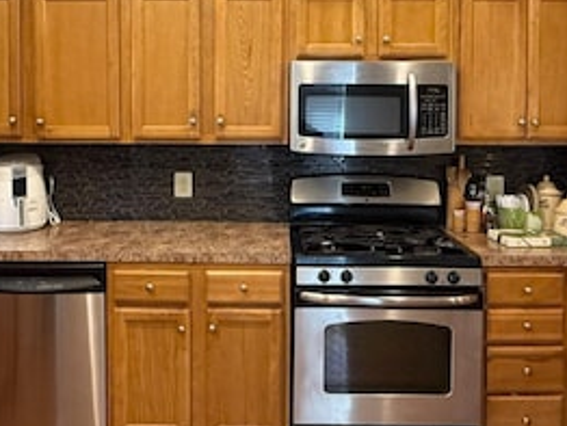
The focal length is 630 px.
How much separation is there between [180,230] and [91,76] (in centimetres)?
84

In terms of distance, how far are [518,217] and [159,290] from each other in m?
1.65

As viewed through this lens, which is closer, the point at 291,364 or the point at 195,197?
the point at 291,364

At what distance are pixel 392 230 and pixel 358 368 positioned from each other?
0.71m

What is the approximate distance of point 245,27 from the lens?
2852 mm

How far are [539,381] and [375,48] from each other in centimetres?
157

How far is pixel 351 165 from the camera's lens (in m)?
3.21

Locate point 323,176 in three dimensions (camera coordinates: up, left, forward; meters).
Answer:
(0.20, -0.20, 3.20)

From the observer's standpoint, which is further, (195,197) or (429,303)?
(195,197)

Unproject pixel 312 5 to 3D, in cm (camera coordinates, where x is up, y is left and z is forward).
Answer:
(97, -14, 284)

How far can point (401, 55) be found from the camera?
2865mm

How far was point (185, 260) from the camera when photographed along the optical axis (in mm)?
2631

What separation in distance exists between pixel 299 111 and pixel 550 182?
1332 mm

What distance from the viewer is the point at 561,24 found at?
286 cm

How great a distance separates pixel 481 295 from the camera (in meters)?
2.62

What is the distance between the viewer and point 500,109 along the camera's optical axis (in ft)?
9.56

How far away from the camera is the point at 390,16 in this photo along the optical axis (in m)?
2.84

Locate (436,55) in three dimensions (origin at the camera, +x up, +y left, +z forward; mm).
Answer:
(744, -707, 2869)

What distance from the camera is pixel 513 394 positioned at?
272cm

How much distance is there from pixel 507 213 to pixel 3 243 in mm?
2256
